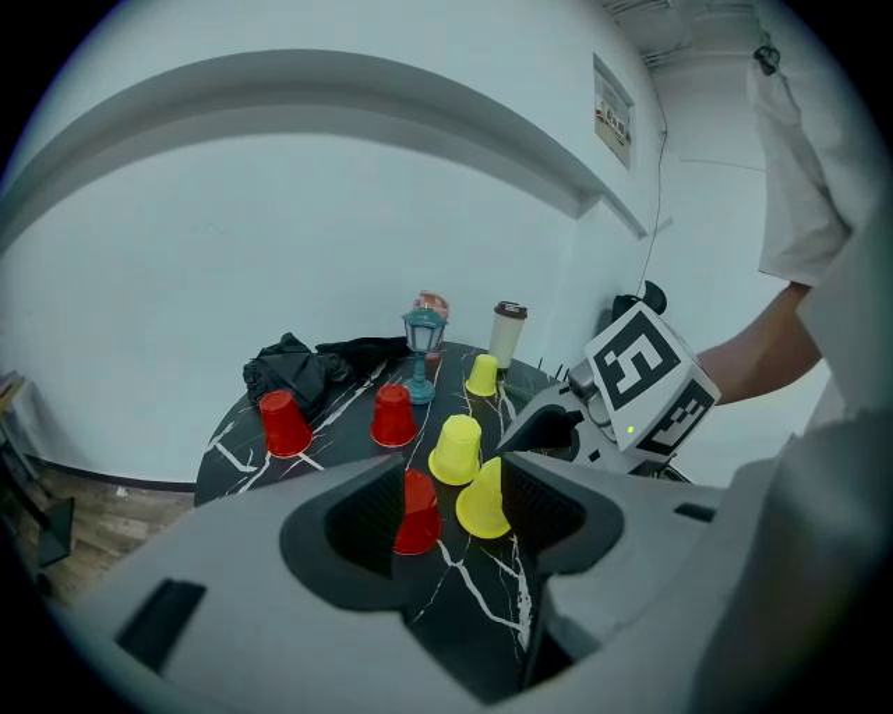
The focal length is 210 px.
the yellow cup at x=454, y=465, width
5.6 centimeters
From the camera, how far is the yellow cup at x=454, y=465?
25.2 centimeters
In this picture, how far from the camera is the red cup at x=289, y=435?
24.3 centimeters
